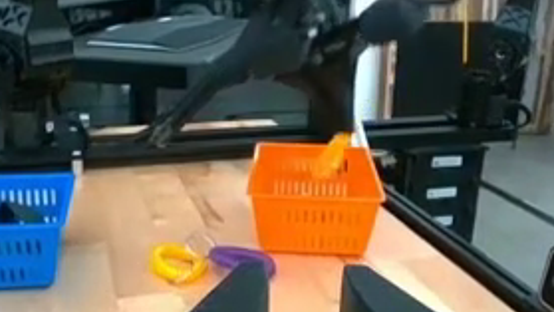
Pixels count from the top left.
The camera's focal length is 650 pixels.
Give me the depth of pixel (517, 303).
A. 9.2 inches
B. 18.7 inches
B
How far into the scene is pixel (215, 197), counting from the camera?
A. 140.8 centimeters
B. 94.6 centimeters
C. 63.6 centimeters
C
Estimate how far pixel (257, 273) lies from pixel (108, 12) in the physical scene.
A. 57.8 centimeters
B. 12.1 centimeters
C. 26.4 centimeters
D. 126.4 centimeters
D
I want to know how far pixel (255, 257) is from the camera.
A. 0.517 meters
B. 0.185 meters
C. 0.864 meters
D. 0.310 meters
A
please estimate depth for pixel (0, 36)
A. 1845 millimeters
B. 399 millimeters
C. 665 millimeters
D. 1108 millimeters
C
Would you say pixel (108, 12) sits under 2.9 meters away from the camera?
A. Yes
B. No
A
